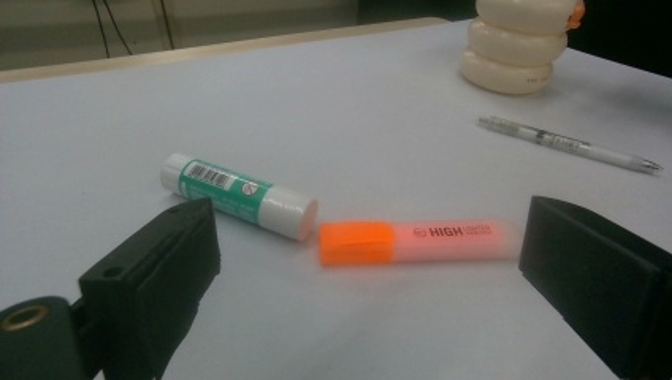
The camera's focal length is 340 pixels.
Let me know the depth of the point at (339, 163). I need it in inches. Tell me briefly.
The point at (339, 163) appears at a camera distance of 10.2 inches.

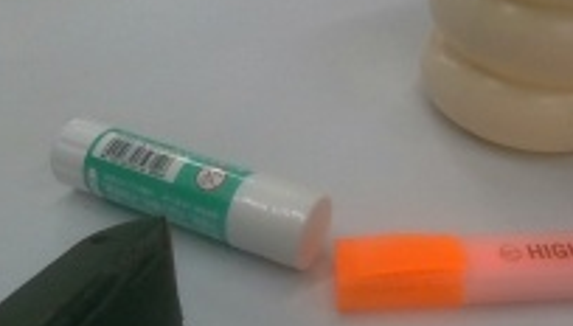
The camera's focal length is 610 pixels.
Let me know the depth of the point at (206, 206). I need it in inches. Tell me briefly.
The point at (206, 206) appears at a camera distance of 7.8 inches.

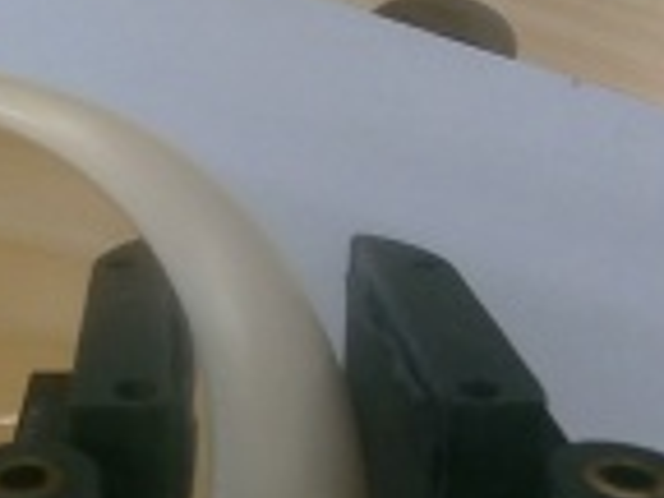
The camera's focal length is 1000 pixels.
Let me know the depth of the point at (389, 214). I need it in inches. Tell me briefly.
The point at (389, 214) appears at a camera distance of 10.3 inches.

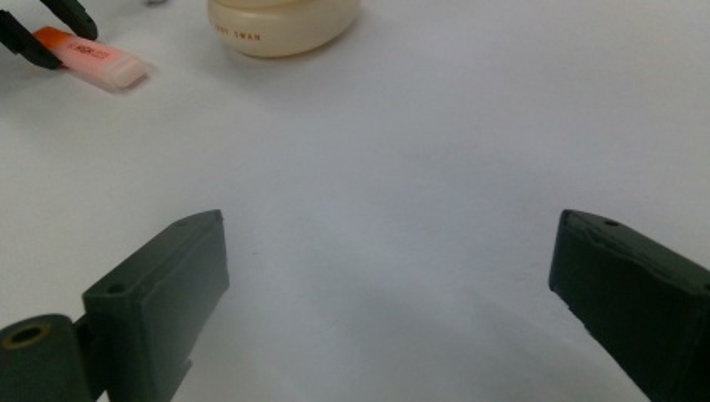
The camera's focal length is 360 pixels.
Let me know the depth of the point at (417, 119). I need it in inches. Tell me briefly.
The point at (417, 119) appears at a camera distance of 7.2 inches.

